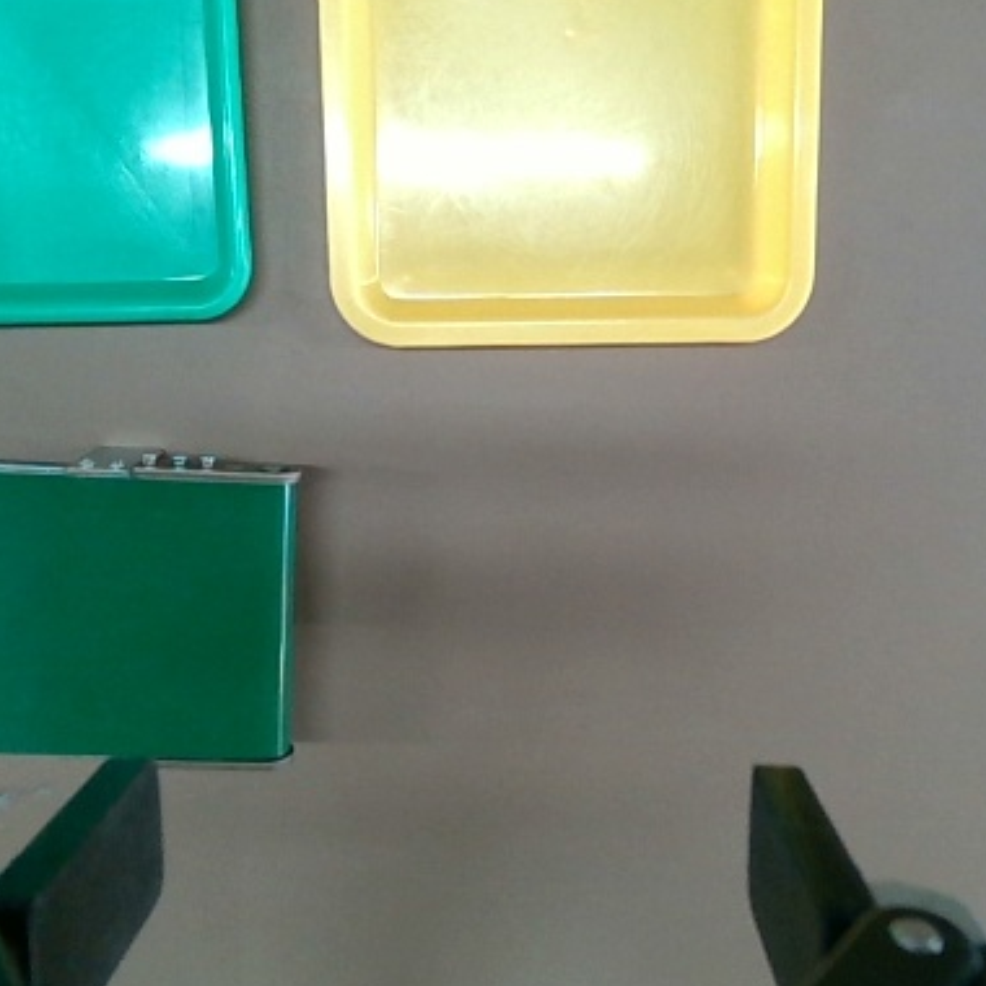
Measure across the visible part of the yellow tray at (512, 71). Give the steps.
Actual span: about 26.4 cm
Edges: (323, 71), (818, 71)
Span in the image = 818 - 323 = 495 px
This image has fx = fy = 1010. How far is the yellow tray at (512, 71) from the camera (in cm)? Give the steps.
Depth = focal length * actual span / span in the image = 1010 * 26.4 / 495 = 53.9 cm
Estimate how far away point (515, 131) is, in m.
0.554
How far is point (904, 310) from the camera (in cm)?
58.5
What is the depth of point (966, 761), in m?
0.634
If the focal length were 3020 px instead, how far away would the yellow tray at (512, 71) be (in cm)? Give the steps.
Depth = focal length * actual span / span in the image = 3020 * 26.4 / 495 = 161.1 cm
